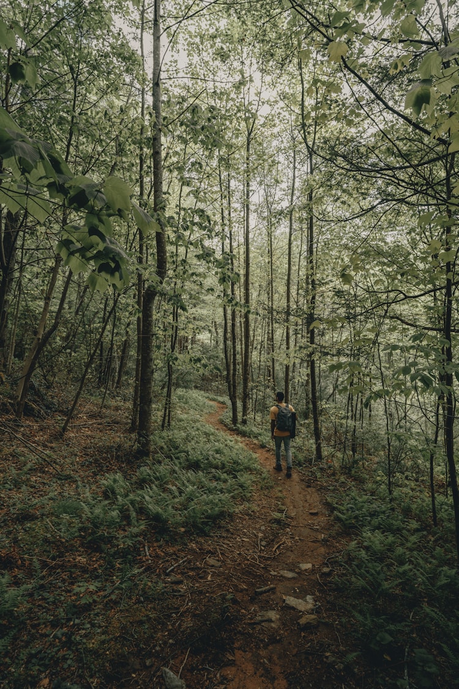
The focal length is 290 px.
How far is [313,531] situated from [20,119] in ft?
31.6

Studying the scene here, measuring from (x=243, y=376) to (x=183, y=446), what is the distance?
18.4ft

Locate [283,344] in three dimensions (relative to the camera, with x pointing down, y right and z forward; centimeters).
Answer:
(0, 494, 2675)

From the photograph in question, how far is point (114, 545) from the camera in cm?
445

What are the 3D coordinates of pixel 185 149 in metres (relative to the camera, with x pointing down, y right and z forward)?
(-4.56, -1.04, 6.78)

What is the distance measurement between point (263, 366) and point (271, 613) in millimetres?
21443

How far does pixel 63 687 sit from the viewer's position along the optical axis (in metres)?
2.56

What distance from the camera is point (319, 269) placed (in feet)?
27.9

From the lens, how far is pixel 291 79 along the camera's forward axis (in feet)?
26.7

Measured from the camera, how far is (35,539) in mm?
4277

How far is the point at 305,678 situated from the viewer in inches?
115

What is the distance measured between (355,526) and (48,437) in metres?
7.74

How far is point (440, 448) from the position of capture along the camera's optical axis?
488cm

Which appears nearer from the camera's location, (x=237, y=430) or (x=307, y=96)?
(x=307, y=96)

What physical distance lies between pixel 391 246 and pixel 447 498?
592 cm

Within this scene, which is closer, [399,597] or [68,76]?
[399,597]

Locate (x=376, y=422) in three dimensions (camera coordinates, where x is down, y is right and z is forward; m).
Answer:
(4.00, 7.52, 14.80)

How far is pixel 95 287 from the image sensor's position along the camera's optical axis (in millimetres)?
1909

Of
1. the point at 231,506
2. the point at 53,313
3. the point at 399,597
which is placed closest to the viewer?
the point at 399,597

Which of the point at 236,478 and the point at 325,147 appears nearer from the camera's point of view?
the point at 325,147

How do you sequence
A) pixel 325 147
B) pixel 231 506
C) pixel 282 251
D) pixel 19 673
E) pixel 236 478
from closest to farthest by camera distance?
pixel 19 673 → pixel 325 147 → pixel 231 506 → pixel 236 478 → pixel 282 251

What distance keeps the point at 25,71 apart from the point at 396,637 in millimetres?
6765

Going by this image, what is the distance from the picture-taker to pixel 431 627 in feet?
11.2
